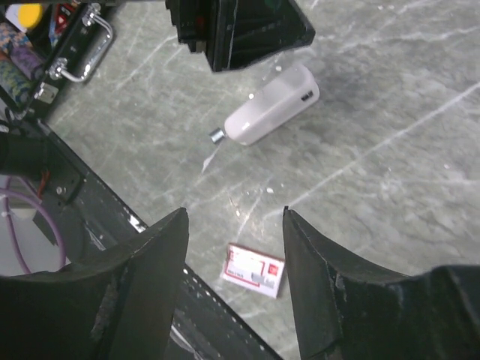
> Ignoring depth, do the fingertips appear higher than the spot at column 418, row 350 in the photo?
Yes.
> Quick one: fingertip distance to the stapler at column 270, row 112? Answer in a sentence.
From the end effector fingertips to the stapler at column 270, row 112 it is 170mm.
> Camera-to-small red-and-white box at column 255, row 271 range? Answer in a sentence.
The estimated depth of the small red-and-white box at column 255, row 271 from the camera is 314mm.
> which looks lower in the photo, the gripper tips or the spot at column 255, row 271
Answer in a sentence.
In the photo, the spot at column 255, row 271 appears lower than the gripper tips.
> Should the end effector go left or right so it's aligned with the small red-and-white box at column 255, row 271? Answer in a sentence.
The side of the gripper that the small red-and-white box at column 255, row 271 is on is the right.
